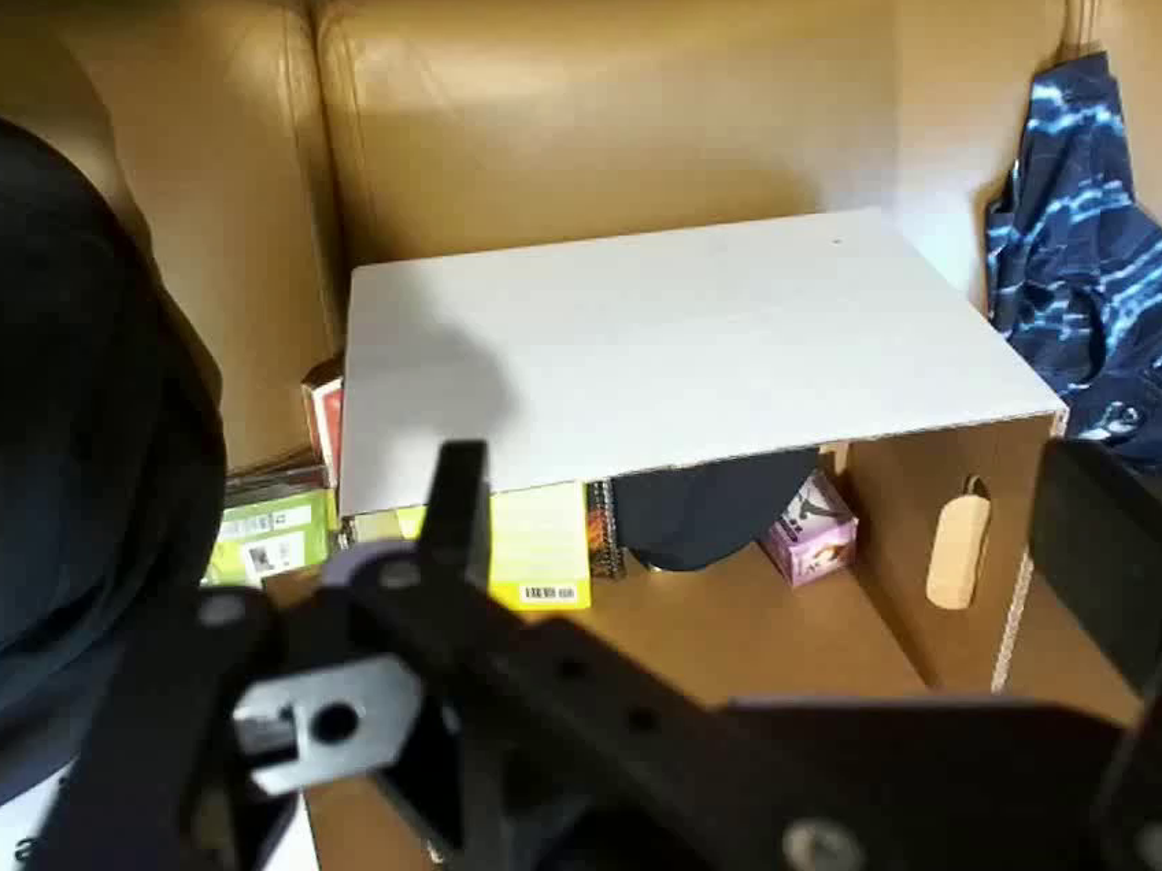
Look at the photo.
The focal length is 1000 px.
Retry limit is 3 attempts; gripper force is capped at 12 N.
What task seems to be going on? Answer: Reaching toward items under a white-topped shelf
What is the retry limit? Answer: 3 attempts
Estimate the distance that separates the blue patterned cloth at (1109, 284) and the yellow packet at (540, 543). Measure in mm. Answer: 547
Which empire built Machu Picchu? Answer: The Inca Empire built Machu Picchu.
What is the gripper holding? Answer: Nothing that can be seen
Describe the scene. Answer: A white-topped cardboard shelf stands against a tan padded surface, with a yellow box, a dark rounded item and a purple box underneath it. A dark blue patterned cloth lies to the right, and green packages sit to the left. Dark gripper parts fill much of the foreground.
Quick one: is the small purple box at (814, 533) under 30 millimetres wide? Answer: No.
